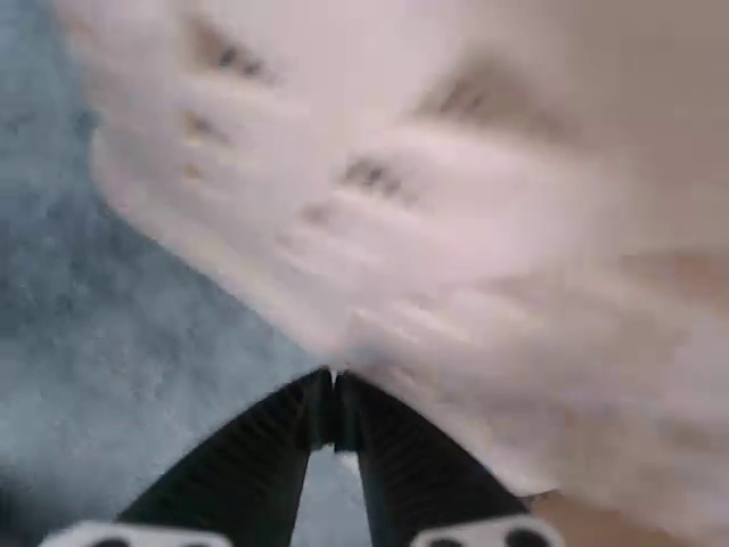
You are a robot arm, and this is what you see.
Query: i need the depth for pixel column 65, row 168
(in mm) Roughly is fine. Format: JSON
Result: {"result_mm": 158}
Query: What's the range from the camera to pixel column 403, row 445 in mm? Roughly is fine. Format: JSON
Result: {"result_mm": 97}
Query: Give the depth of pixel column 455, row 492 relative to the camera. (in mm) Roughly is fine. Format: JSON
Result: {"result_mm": 86}
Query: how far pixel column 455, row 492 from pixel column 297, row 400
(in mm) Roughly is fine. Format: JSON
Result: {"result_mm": 39}
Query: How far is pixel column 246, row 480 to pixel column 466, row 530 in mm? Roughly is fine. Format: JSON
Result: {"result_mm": 36}
